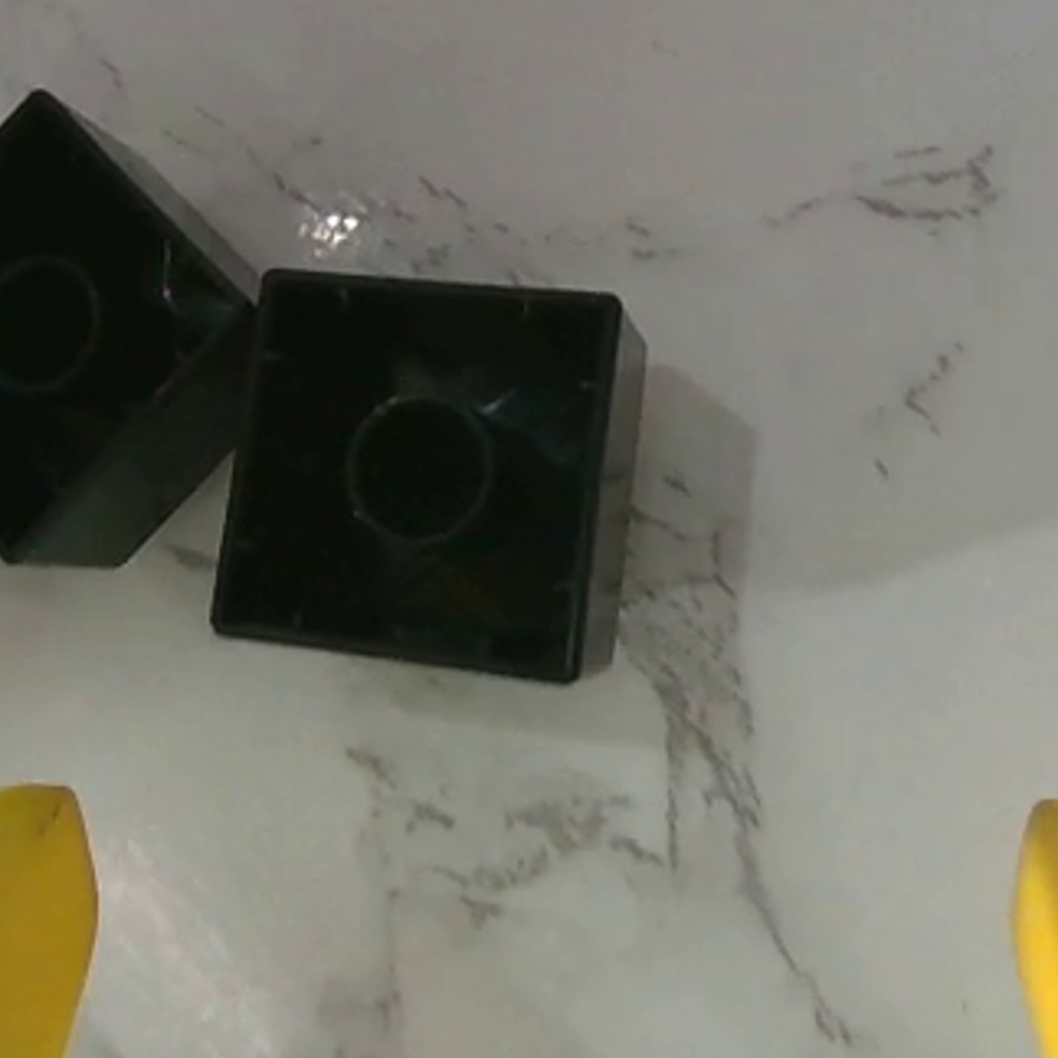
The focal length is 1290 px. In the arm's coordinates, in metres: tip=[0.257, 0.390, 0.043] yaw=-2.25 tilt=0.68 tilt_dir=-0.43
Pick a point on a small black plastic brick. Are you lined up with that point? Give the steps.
Small black plastic brick: at (47, 335)
Where the gripper would land, going straight down: (615, 815)
Offset right in the image: about -0.048 m
Offset up in the image: about 0.042 m
Image right, in the arm's axes = (cos(yaw), sin(yaw)) = (cos(-2.25), sin(-2.25)) = (-0.628, -0.778)
Image up, in the arm's axes = (-sin(yaw), cos(yaw)) = (0.778, -0.628)
Move = offset right * image right + offset up * image up = -0.048 * (-0.628, -0.778) + 0.042 * (0.778, -0.628) = (0.063, 0.011) m
New position = tip + move = (0.257, 0.390) + (0.063, 0.011) = (0.320, 0.401) m
Length of the move = sqrt(0.063^2 + 0.011^2) = 0.064 m
Lined up (within 0.02 m)? 0.064 >= 0.02, so no
